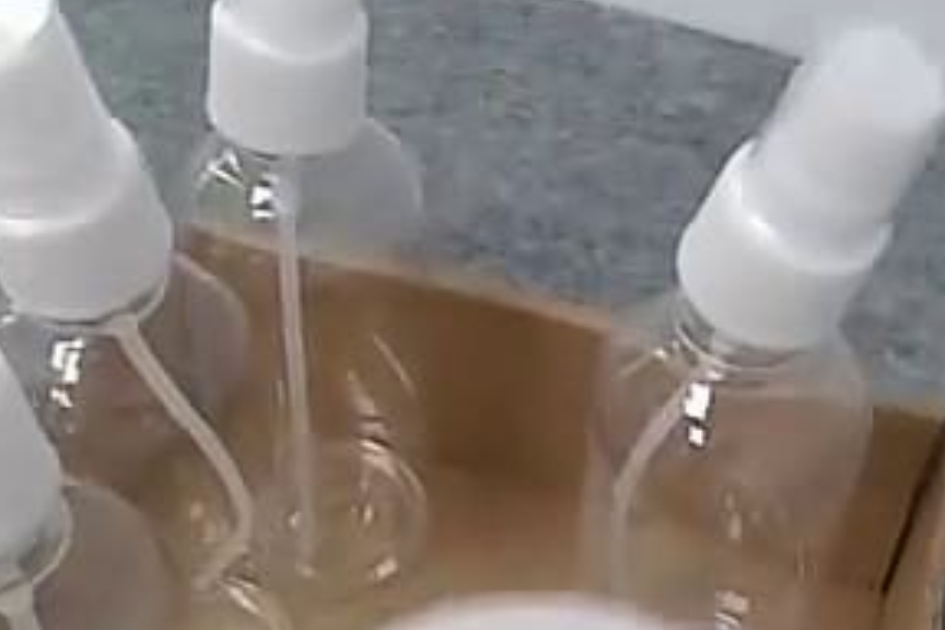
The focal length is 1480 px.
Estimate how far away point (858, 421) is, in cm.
20.8
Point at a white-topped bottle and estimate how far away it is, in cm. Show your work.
Pixel: (300, 188)
Opposite edges: (215, 242), (423, 194)
Apparent size = √((423 - 215)² + (242 - 194)²) = 213 px
Physical size ≈ 3.4 cm
Depth = focal length · physical size / apparent size = 1480 · 3.4 / 213 = 23.6 cm
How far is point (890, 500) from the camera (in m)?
0.280
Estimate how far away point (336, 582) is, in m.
0.291
